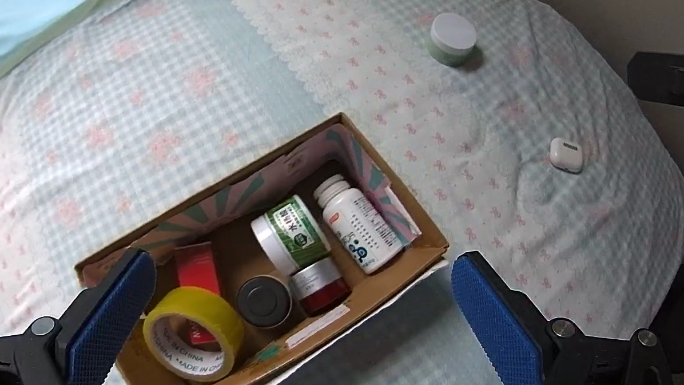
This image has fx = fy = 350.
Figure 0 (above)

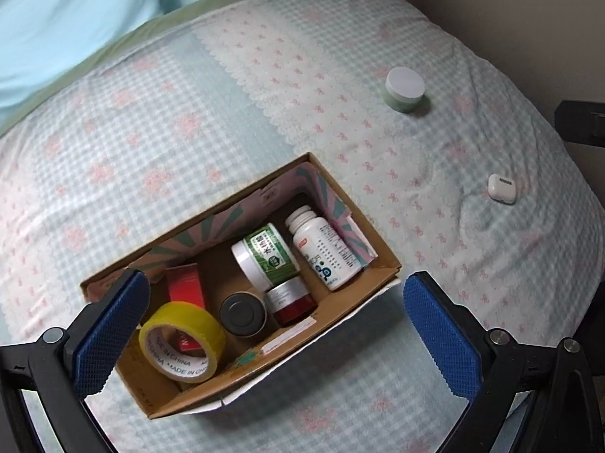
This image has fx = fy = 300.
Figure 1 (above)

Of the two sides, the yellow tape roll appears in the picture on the left.
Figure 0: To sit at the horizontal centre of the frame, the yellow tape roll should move right.
